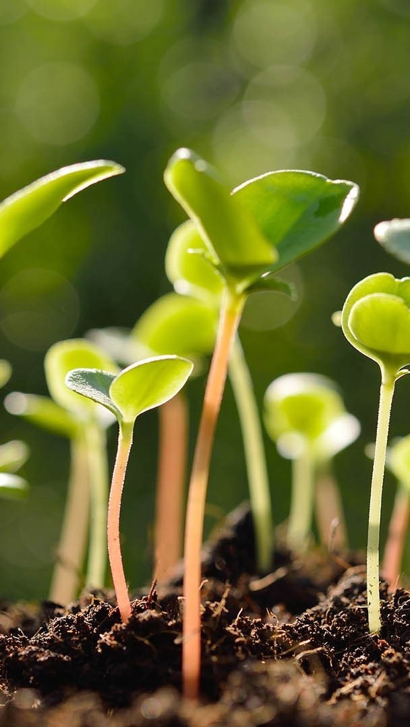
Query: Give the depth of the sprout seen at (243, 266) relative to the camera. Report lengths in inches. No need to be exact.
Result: 5 in
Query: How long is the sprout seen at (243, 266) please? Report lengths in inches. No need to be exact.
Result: 2 in
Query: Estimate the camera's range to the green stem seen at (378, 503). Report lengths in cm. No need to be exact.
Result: 13 cm
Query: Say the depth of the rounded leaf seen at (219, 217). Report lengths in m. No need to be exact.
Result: 0.11 m
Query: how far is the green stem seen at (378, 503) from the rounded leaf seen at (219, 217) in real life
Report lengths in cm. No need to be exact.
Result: 4 cm
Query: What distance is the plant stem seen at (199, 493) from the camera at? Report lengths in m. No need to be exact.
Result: 0.12 m
